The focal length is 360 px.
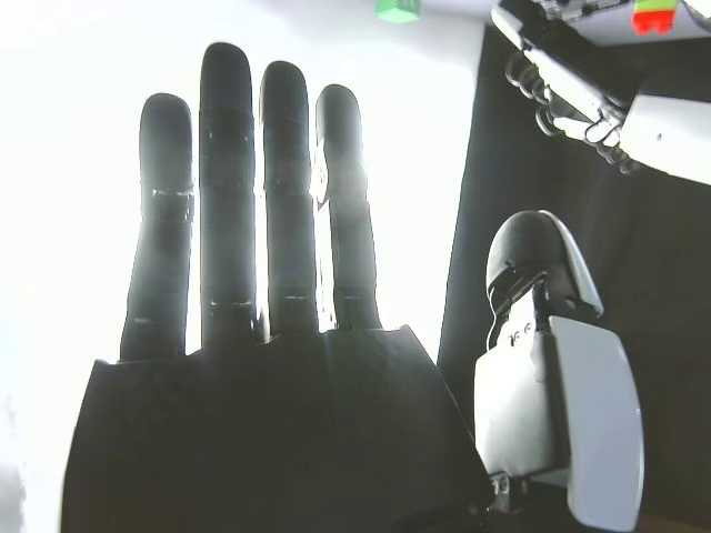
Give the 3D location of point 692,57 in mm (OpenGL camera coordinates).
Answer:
(435, 297, -422)

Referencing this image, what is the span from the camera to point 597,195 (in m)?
0.598

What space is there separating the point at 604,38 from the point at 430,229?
34.5 cm

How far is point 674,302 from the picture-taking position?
2.028 ft

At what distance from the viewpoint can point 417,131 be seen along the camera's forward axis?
44.7 cm

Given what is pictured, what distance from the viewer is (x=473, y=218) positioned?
53.9cm

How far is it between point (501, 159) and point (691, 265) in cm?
40.2

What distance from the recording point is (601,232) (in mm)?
629

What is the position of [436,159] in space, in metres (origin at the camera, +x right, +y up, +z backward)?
(0.106, 0.171, -0.474)

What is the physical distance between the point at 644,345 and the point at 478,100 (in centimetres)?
58.5

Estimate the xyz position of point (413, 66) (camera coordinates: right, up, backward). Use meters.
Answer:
(0.067, 0.263, -0.415)

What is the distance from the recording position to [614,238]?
2.081 ft

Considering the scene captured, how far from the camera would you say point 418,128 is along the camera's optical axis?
1.464 feet

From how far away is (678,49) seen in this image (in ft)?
1.401

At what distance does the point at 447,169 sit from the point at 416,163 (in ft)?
0.177

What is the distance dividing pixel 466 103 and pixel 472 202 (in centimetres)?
13.7

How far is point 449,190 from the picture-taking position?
1.642 ft
